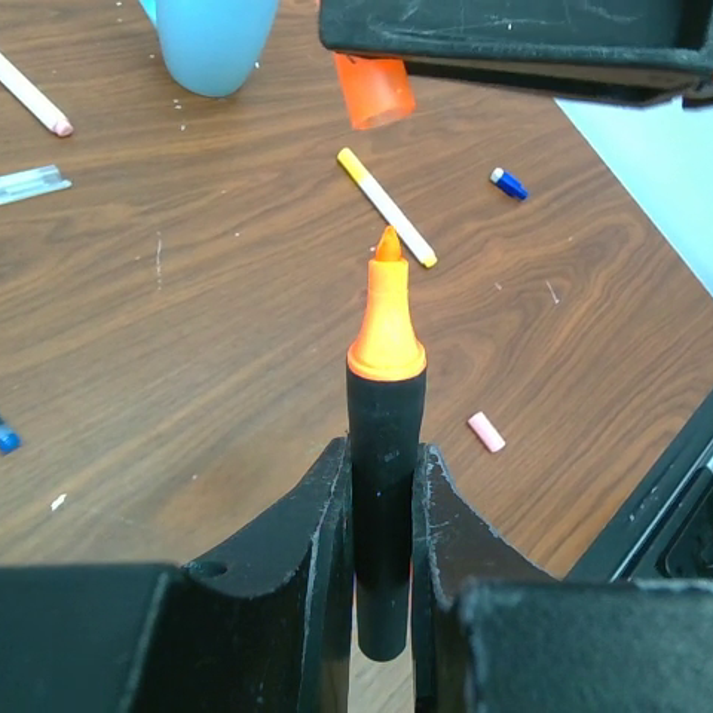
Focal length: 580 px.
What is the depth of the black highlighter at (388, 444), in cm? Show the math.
True span ~ 1.4 cm
Edges: (348, 444), (418, 444)
Apparent span = 418 - 348 = 70 px
Distance from the camera = focal length * true span / apparent span = 580 * 1.4 / 70 = 11.6 cm
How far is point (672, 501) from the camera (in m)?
0.498
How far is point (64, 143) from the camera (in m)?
0.380
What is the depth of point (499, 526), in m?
0.407
